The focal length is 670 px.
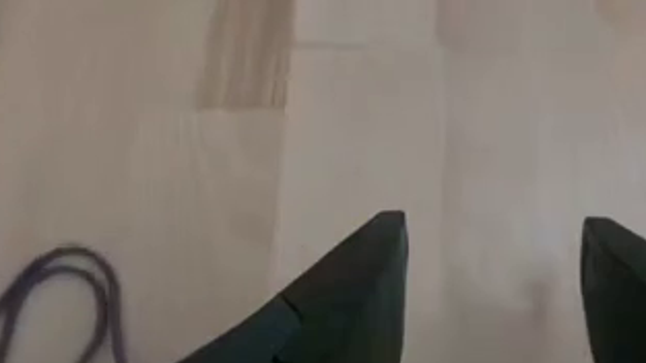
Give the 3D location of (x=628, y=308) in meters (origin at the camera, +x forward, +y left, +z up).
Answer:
(0.082, -0.039, -0.016)

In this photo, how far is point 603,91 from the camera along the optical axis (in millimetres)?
183

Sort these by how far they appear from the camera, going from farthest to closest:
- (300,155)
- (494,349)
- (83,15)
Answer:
(83,15)
(300,155)
(494,349)

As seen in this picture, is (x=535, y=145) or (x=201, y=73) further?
(x=201, y=73)

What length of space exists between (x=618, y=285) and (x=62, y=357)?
154mm

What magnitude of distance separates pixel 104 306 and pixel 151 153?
4.3cm

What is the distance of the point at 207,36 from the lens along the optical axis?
0.210 metres

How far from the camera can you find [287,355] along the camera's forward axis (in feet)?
0.211

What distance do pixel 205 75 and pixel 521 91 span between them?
0.094m

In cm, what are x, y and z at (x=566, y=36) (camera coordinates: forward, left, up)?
(18.9, -7.3, 4.3)

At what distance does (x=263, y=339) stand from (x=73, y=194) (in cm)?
15.2

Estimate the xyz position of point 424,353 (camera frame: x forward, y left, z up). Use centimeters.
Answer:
(17.5, -2.7, -4.4)

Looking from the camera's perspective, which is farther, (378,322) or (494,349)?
(494,349)

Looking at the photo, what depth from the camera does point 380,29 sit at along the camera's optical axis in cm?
20.1

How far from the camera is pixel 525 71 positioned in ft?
0.620

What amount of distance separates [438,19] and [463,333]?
92 mm

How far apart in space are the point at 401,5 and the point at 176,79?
2.81 inches

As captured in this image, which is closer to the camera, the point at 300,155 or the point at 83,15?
the point at 300,155

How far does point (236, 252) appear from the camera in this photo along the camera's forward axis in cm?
19.1

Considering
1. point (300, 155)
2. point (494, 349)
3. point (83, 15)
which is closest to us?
point (494, 349)

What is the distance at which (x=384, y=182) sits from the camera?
188mm

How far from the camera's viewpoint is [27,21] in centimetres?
22.3

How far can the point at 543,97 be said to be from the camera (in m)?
0.186
